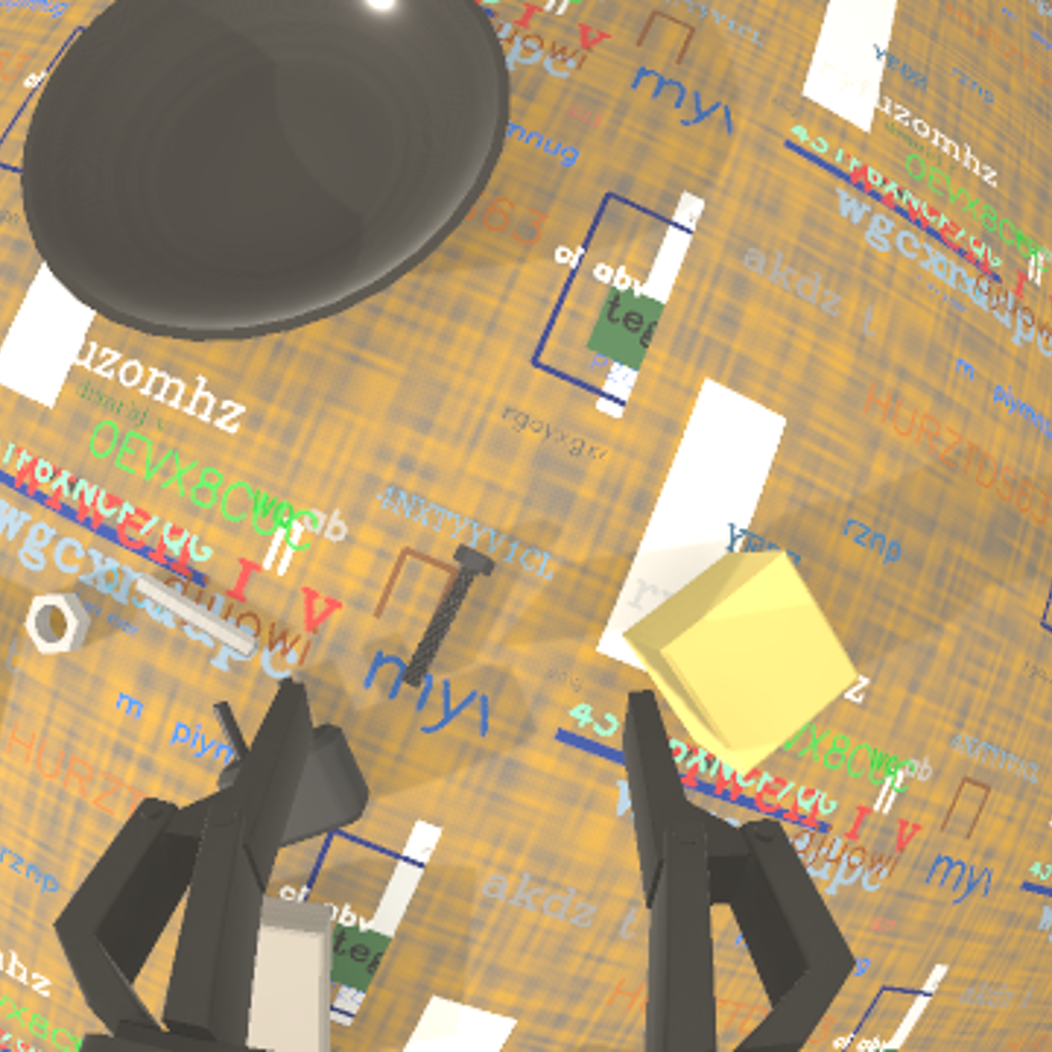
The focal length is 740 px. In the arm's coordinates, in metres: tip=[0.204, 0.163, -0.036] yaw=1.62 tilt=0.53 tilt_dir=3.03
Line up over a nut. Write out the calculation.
Nut: at (45, 629)
Spot straight below the gripper: (461, 691)
Gap right in the image ≈ -0.121 m
Gap up in the image ≈ 0.013 m
Image right, in the arm's axes = (cos(yaw), sin(yaw)) = (cos(1.62), sin(1.62)) = (-0.049, 0.999)
Image up, in the arm's axes = (-sin(yaw), cos(yaw)) = (-0.999, -0.049)
Move = gap right · image right + gap up · image up = -0.121 · (-0.049, 0.999) + 0.013 · (-0.999, -0.049) = (-0.007, -0.122) m
Goal = tip + move = (0.204, 0.163) + (-0.007, -0.122) = (0.197, 0.041) m
Length of the move = √((-0.007)² + (-0.122)²) = 0.122 m
Lined up before moving (within 0.02 m)? 0.122 ≥ 0.02, so no
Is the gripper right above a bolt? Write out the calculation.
Bolt: at (445, 612)
Spot straight below the gripper: (461, 691)
Gap right in the image ≈ -0.005 m
Gap up in the image ≈ 0.022 m
Image right, in the arm's axes = (cos(yaw), sin(yaw)) = (cos(1.62), sin(1.62)) = (-0.049, 0.999)
Image up, in the arm's axes = (-sin(yaw), cos(yaw)) = (-0.999, -0.049)
Move = gap right · image right + gap up · image up = -0.005 · (-0.049, 0.999) + 0.022 · (-0.999, -0.049) = (-0.022, -0.006) m
Goal = tip + move = (0.204, 0.163) + (-0.022, -0.006) = (0.182, 0.157) m
Length of the move = √((-0.022)² + (-0.006)²) = 0.023 m
Lined up (within 0.02 m)? 0.023 ≥ 0.02, so no
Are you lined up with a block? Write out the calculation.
Block: at (743, 656)
Spot straight below the gripper: (461, 691)
Gap right in the image ≈ 0.063 m
Gap up in the image ≈ 0.015 m
Image right, in the arm's axes = (cos(yaw), sin(yaw)) = (cos(1.62), sin(1.62)) = (-0.049, 0.999)
Image up, in the arm's axes = (-sin(yaw), cos(yaw)) = (-0.999, -0.049)
Move = gap right · image right + gap up · image up = 0.063 · (-0.049, 0.999) + 0.015 · (-0.999, -0.049) = (-0.018, 0.062) m
Goal = tip + move = (0.204, 0.163) + (-0.018, 0.062) = (0.186, 0.225) m
Length of the move = √((-0.018)² + 0.062²) = 0.065 m
Lined up (within 0.02 m)? 0.065 ≥ 0.02, so no
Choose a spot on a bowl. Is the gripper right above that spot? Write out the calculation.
Bowl: at (258, 156)
Spot straight below the gripper: (461, 691)
Gap right in the image ≈ -0.065 m
Gap up in the image ≈ 0.152 m
Image right, in the arm's axes = (cos(yaw), sin(yaw)) = (cos(1.62), sin(1.62)) = (-0.049, 0.999)
Image up, in the arm's axes = (-sin(yaw), cos(yaw)) = (-0.999, -0.049)
Move = gap right · image right + gap up · image up = -0.065 · (-0.049, 0.999) + 0.152 · (-0.999, -0.049) = (-0.149, -0.072) m
Goal = tip + move = (0.204, 0.163) + (-0.149, -0.072) = (0.055, 0.091) m
Length of the move = √((-0.149)² + (-0.072)²) = 0.165 m
Lined up (within 0.02 m)? 0.165 ≥ 0.02, so no
